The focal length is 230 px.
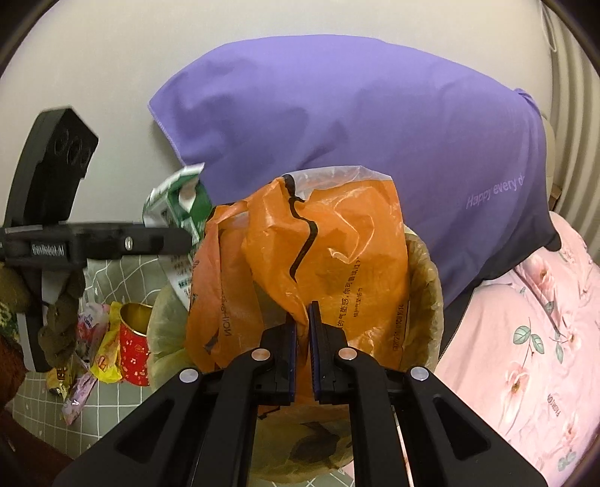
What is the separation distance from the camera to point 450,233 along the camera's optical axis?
36.3 centimetres

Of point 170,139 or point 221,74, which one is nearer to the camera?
point 221,74

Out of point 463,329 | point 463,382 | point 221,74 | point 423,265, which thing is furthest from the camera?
point 463,329

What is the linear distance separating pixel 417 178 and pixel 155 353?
0.356 metres

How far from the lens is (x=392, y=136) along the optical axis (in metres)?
0.241

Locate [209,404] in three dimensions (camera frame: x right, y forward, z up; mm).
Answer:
(-31, 63, -52)

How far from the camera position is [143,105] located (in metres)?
0.232

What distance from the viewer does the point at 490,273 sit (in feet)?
1.611

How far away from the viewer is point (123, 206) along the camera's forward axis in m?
0.310

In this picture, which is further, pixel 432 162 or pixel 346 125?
pixel 432 162

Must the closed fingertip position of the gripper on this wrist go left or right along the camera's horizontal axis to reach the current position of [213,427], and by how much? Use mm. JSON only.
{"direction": "left", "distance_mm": 24}

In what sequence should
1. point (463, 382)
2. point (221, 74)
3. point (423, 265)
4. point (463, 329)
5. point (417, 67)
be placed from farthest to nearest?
point (463, 329) > point (463, 382) > point (417, 67) > point (221, 74) > point (423, 265)

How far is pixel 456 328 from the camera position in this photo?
369 millimetres

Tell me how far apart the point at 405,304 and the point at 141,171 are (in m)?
0.391

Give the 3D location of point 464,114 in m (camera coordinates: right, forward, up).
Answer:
(0.272, 0.263, 0.228)

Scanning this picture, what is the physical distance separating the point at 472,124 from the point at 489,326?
0.404m

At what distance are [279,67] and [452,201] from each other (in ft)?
1.084

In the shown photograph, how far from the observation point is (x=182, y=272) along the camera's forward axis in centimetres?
15.2

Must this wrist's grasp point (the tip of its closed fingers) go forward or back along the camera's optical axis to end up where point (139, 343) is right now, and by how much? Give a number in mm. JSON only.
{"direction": "forward", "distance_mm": 53}

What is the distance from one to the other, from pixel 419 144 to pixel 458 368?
384 millimetres

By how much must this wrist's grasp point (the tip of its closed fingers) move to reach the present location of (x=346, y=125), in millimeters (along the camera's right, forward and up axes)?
(48, 92, 172)

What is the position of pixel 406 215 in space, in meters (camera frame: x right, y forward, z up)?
(0.150, 0.306, 0.051)

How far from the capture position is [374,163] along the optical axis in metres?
0.248

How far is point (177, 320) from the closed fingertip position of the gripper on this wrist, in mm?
126

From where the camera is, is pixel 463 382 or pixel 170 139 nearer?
pixel 170 139

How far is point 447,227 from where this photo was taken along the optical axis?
0.352 m

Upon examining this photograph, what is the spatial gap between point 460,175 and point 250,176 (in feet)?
1.095
